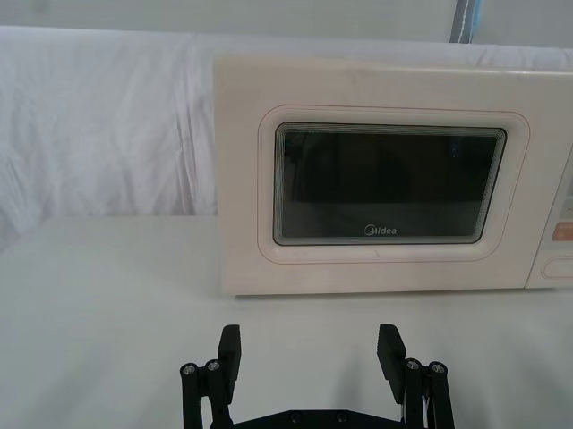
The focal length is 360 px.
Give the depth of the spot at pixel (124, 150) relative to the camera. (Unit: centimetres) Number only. 63.9
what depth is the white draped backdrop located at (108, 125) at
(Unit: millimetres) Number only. 621
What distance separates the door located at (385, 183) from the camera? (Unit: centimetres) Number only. 35.5
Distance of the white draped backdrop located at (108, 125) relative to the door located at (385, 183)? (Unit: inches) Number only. 20.0
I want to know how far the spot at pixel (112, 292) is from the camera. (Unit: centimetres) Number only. 41.6
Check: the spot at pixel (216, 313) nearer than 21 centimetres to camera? No.
